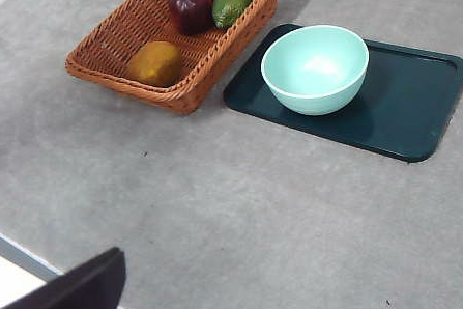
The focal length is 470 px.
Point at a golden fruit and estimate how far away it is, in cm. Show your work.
Position in the image: (154, 61)
Edges: (129, 60), (181, 66)
Span in the image = √((181 − 129)² + (66 − 60)²) = 52 px
Physical span ≈ 6.2 cm
Distance from the camera = focal length × physical span / span in the image = 470 × 6.2 / 52 = 56.0 cm
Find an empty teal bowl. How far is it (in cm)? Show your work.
Position in the image: (316, 68)
Edges: (261, 60), (364, 77)
Span in the image = √((364 − 261)² + (77 − 60)²) = 104 px
Physical span ≈ 12.0 cm
Distance from the camera = focal length × physical span / span in the image = 470 × 12.0 / 104 = 54.2 cm
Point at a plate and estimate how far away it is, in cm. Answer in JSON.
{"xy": [412, 100], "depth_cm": 53.5}
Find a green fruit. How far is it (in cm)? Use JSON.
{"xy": [234, 3], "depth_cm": 61.7}
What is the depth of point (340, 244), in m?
0.441
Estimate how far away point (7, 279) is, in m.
0.473
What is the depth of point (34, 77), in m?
0.678
